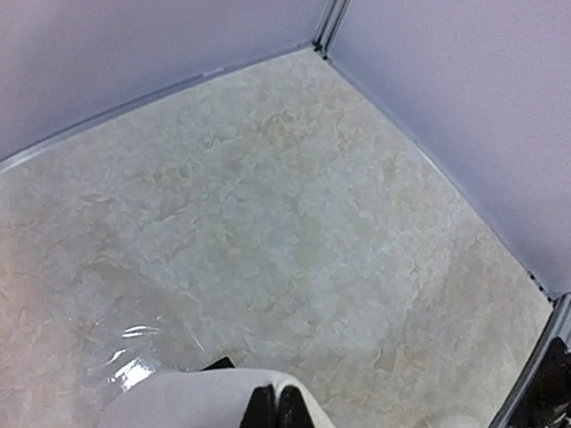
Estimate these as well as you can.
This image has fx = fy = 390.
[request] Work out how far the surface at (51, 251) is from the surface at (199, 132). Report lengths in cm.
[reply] About 27.6 centimeters
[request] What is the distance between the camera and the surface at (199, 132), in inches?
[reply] About 22.4 inches
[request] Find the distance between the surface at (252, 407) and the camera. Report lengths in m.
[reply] About 0.081 meters
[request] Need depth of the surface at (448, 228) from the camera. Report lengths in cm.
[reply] About 60.7 centimeters
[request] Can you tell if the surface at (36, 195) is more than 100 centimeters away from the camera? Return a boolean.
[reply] False
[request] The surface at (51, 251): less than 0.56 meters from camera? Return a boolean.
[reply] True
